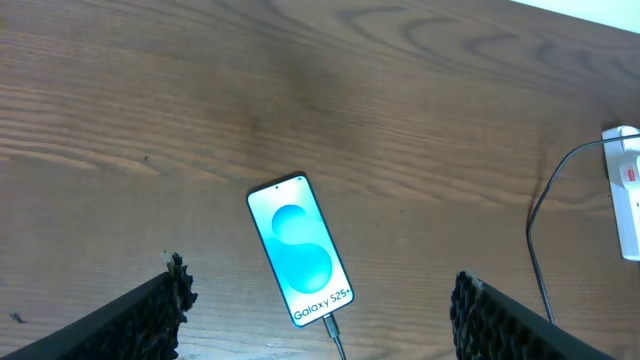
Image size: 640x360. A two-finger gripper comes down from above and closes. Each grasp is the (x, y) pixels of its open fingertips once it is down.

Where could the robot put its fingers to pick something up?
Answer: [[266, 271], [335, 233]]

